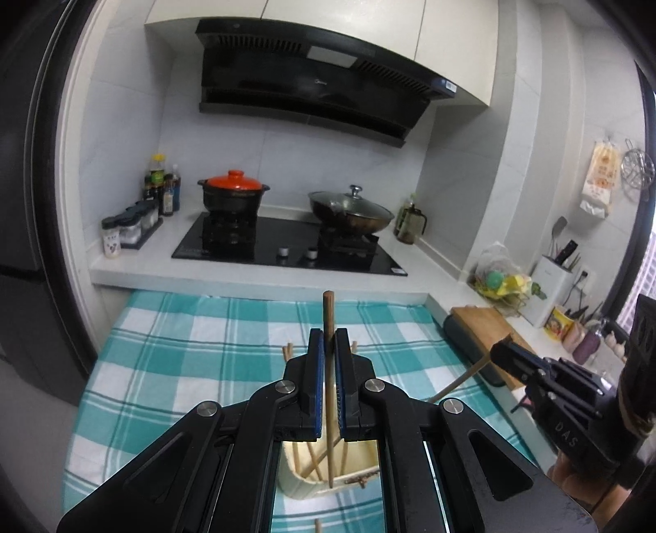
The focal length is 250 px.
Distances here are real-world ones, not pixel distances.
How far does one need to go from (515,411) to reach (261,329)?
61.8 centimetres

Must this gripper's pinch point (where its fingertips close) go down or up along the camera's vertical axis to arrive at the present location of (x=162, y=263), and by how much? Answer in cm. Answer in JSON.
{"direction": "up", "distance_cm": 5.7}

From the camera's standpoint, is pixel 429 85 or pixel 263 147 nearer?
pixel 429 85

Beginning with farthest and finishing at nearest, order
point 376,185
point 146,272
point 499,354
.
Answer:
point 376,185, point 146,272, point 499,354

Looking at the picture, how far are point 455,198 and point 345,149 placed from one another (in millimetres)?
530

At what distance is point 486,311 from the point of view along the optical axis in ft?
2.244

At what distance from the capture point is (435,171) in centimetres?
105.6

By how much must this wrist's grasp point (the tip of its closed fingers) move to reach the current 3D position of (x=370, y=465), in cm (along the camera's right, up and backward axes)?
(7.1, -27.3, -18.2)

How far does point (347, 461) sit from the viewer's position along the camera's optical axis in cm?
31.6

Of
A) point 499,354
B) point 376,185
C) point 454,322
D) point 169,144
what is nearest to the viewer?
point 499,354

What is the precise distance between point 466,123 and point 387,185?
50.3 centimetres

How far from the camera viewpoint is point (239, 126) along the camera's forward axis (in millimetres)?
890

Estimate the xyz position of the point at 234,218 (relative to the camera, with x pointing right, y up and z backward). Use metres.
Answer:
(-0.302, 0.175, -0.790)

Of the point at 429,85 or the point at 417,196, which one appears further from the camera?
the point at 417,196

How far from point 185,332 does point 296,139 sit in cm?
87.7

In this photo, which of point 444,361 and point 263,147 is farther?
point 263,147

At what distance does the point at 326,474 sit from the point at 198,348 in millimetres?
339

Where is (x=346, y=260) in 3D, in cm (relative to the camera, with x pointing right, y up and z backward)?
(6.7, 3.7, -83.5)

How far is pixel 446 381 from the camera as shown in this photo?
506mm

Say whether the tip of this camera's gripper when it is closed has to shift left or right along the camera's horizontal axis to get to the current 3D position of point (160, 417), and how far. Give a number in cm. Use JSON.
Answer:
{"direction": "left", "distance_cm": 26.7}

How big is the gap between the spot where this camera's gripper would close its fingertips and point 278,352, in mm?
406

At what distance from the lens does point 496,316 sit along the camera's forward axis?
668 millimetres

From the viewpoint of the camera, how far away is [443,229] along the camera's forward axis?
100.7 cm

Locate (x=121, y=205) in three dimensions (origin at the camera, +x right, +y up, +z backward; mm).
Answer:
(-675, 219, -612)

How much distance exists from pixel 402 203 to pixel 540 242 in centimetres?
71.8

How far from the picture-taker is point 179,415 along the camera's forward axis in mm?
312

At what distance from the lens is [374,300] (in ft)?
2.376
